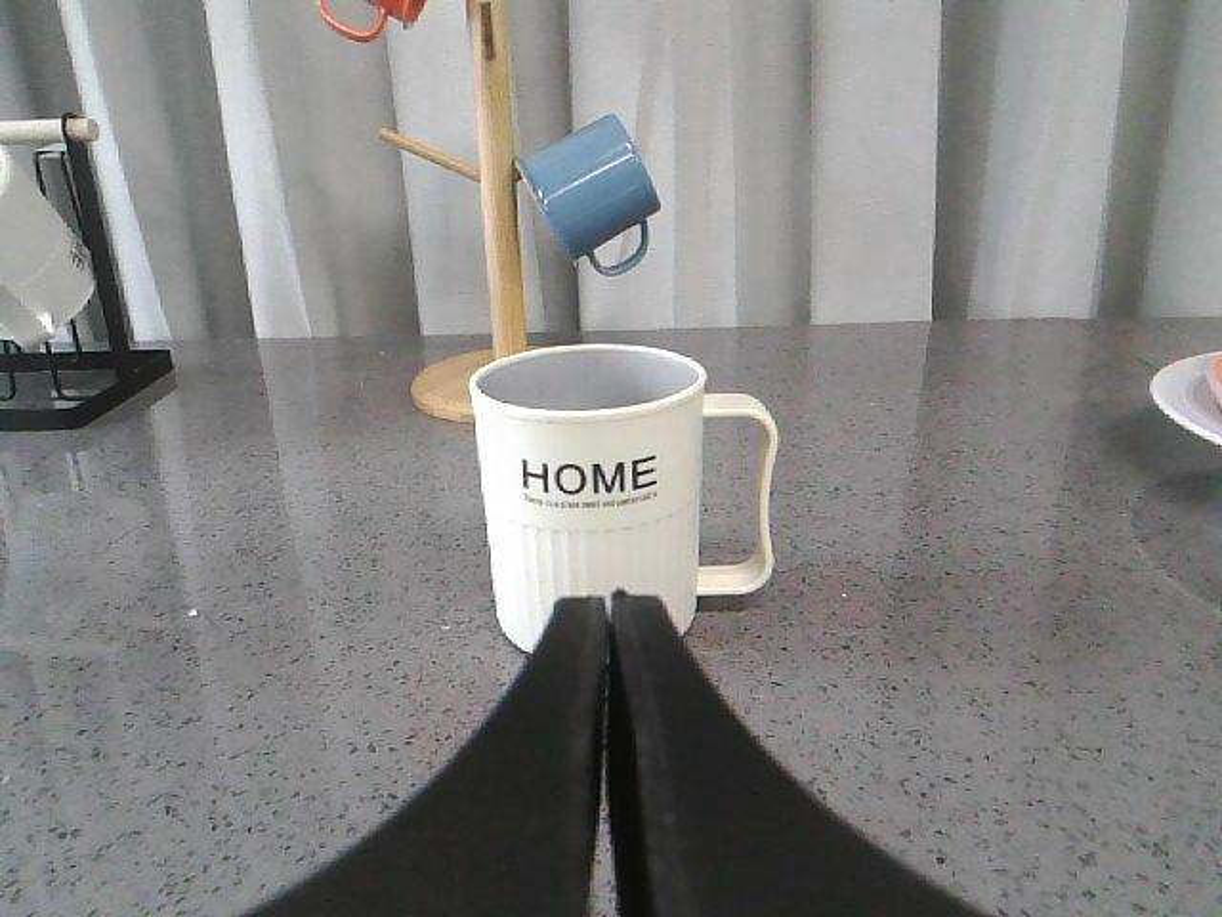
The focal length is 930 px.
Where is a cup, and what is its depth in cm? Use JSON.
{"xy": [592, 190], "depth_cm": 55.1}
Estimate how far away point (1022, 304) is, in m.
0.729
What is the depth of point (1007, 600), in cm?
35.7
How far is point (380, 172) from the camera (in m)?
0.773
